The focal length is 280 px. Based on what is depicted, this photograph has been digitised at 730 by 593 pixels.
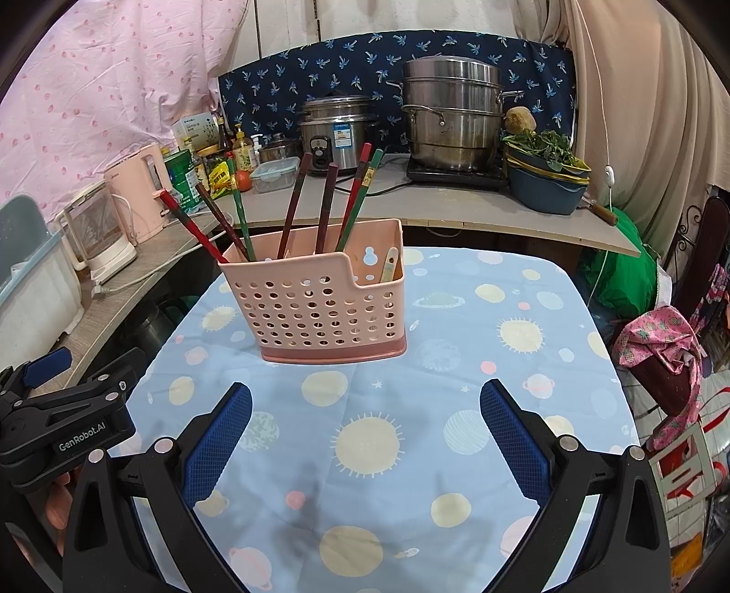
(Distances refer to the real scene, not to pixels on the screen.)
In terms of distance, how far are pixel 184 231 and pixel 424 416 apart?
2.183 feet

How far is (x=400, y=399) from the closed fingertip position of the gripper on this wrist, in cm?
17.2

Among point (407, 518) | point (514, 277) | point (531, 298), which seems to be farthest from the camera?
point (514, 277)

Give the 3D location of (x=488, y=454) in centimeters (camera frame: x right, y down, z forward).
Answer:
(11.6, 14.1, 22.5)

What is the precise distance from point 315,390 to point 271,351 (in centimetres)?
8.0

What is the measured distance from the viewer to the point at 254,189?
32.95 inches

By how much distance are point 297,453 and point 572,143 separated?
1.161 metres

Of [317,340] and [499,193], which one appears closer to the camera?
[317,340]

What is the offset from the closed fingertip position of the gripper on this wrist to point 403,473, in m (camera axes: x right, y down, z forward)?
(0.032, 0.117, 0.097)

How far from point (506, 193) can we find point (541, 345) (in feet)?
1.739

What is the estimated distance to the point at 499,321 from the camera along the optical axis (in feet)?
1.175

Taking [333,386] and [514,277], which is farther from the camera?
[514,277]

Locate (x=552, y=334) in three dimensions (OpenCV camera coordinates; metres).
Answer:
(0.255, 0.038, 0.328)

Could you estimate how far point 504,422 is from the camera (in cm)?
8.5

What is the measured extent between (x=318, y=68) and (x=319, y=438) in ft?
3.842

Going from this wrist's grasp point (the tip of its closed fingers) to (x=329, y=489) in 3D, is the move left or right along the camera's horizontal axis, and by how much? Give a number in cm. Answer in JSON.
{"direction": "left", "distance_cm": 3.6}

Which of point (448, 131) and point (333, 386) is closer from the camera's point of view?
point (333, 386)

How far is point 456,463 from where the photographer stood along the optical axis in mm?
225

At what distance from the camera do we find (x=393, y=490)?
0.215 metres

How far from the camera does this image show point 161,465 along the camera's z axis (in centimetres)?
5.2

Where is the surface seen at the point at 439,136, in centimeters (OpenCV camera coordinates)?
(18.3, -43.3, 60.9)

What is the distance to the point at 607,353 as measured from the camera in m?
0.289

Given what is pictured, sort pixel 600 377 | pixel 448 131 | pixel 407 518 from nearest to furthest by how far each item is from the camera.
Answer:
pixel 407 518, pixel 600 377, pixel 448 131

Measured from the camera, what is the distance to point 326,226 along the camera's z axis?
0.811ft

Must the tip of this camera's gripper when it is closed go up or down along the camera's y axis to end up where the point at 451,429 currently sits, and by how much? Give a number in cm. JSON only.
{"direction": "down", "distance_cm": 8.5}

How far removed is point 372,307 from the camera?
291 mm

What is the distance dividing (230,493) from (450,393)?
10.04 inches
